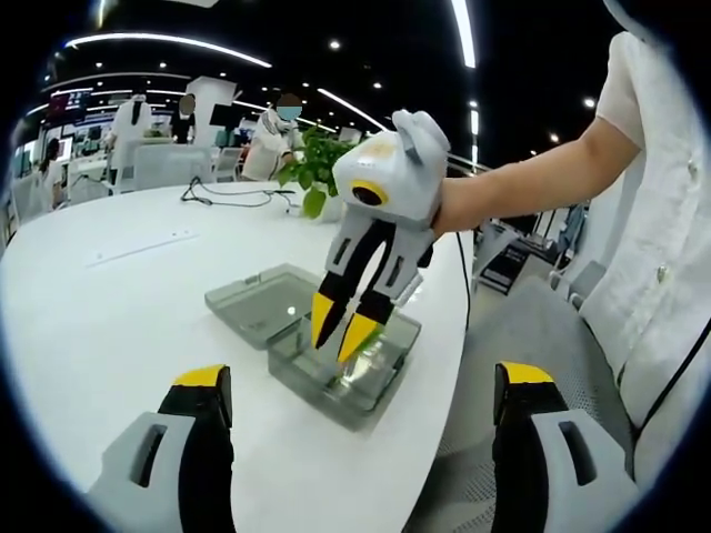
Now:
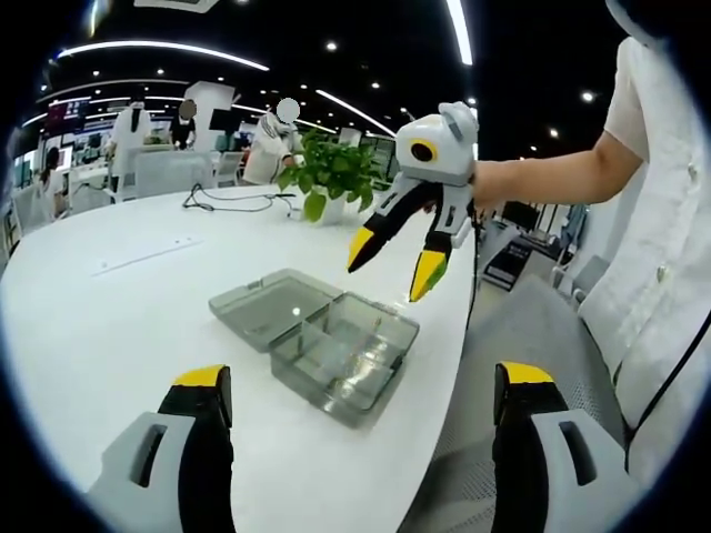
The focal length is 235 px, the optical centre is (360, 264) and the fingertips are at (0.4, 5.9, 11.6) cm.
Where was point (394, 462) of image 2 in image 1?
[396, 465]
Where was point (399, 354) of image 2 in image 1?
[401, 354]
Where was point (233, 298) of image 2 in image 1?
[230, 292]
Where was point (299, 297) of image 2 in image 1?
[297, 293]
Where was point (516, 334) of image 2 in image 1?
[513, 337]
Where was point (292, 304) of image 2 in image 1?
[288, 303]
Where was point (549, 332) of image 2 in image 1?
[547, 335]
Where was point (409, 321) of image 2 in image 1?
[410, 320]
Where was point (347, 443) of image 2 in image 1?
[347, 445]
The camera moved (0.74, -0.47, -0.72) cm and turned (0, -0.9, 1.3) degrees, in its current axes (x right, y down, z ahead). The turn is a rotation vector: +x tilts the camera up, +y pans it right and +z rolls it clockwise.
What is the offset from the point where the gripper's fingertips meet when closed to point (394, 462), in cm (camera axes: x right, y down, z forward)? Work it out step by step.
In image 1: (396, 465)
Lens distortion: too large to triangulate
Estimated depth ≈ 15.9 cm
Right of the camera ≈ 3.2 cm
Down from the camera ≈ 18.5 cm
Offset = (right, down, depth) − fingertips = (3.2, 18.5, 15.9) − (0.4, 5.9, 11.6) = (2.8, 12.6, 4.3) cm
Between the fingers? no
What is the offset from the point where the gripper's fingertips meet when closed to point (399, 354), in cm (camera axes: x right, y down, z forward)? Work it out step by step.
In image 1: (401, 354)
Lens distortion: small
Without the rotation = (401, 354) rotated by (0, 0.9, -1.3) degrees = (407, 353)
Parallax in x = 407 − 399 = 8 px, too small to triangulate
Estimated depth ≈ 24.5 cm
Right of the camera ≈ 4.3 cm
Down from the camera ≈ 10.0 cm
Offset = (right, down, depth) − fingertips = (4.3, 10.0, 24.5) − (0.4, 5.9, 11.6) = (3.9, 4.1, 12.9) cm
Between the fingers? no
